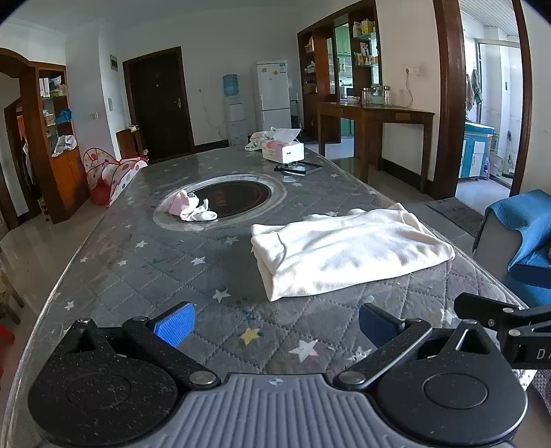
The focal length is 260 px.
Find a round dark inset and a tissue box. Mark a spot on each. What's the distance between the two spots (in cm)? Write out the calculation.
Round dark inset: pixel (230, 198), depth ≈ 58.8 cm
Tissue box: pixel (276, 151), depth ≈ 76.3 cm
Offset in the image plane ≈ 20.7 cm
Depth offset = 76.3 - 58.8 = 17.5 cm
Distance = sqrt(offset in the image plane^2 + depth offset^2) = sqrt(20.7^2 + 17.5^2) = 27.1 cm
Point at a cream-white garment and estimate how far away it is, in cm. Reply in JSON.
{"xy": [320, 254], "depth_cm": 32.3}
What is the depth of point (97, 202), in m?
2.724
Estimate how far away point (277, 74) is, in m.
3.451
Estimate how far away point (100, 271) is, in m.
0.376
